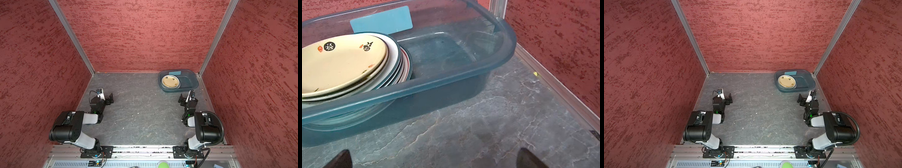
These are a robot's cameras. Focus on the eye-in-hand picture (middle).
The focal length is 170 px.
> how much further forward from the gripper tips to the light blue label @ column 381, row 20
29.9 centimetres.
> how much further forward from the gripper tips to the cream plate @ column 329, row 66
17.3 centimetres.
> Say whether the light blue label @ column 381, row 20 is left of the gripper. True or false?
True.
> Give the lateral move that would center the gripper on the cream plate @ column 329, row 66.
Left 15.6 centimetres.
